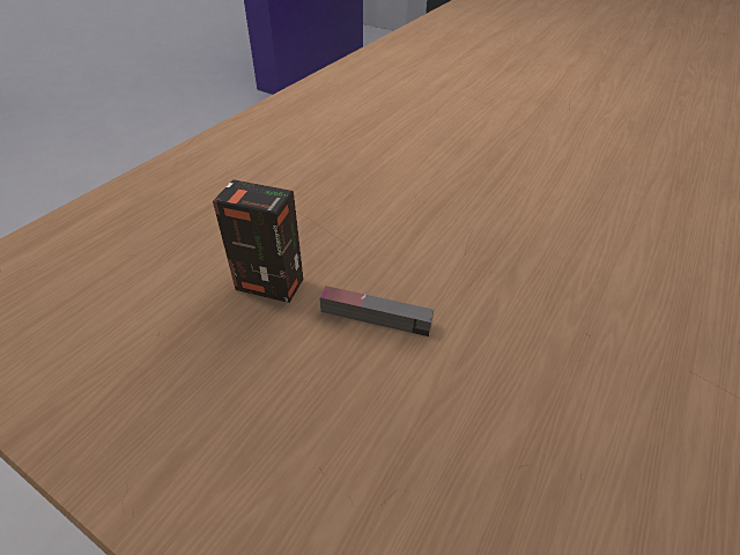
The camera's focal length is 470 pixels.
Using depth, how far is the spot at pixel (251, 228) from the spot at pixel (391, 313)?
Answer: 4 in.
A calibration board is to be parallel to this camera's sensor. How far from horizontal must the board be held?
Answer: 46°.
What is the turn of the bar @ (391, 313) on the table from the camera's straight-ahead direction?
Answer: 75°.
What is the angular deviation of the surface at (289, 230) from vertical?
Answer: 0°.
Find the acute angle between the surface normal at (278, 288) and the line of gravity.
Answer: 90°.
